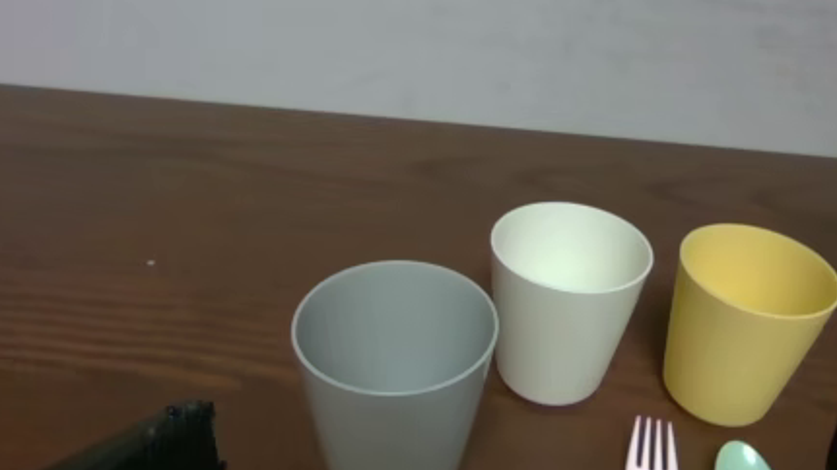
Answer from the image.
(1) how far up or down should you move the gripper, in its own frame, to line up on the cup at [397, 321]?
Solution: 0.097 meters down
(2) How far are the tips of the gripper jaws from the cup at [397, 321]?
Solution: 0.197 meters
